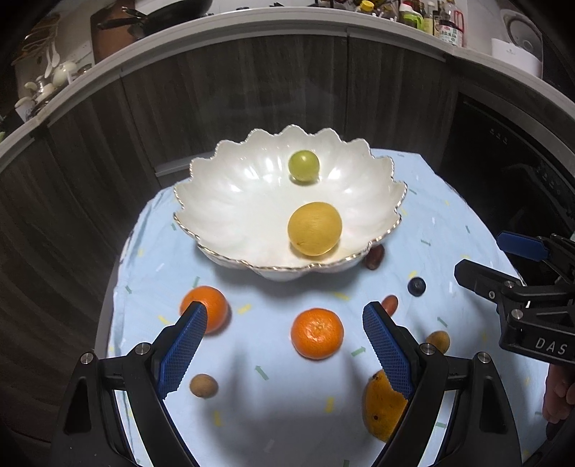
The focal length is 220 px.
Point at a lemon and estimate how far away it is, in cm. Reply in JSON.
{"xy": [314, 227], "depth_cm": 20.9}
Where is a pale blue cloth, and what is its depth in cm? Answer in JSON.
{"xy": [296, 417], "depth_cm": 14.3}
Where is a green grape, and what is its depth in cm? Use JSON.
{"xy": [304, 162], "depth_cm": 30.4}
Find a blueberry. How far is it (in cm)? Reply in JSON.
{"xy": [416, 286], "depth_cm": 20.7}
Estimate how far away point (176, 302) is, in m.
0.218
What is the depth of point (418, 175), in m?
0.346
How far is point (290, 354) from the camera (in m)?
0.183
